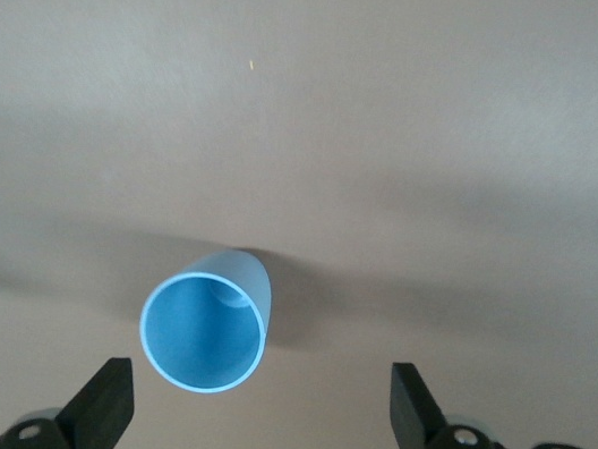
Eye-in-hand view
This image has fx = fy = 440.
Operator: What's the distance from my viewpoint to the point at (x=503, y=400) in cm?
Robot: 37.9
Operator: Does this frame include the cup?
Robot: Yes
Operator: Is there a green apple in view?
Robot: No
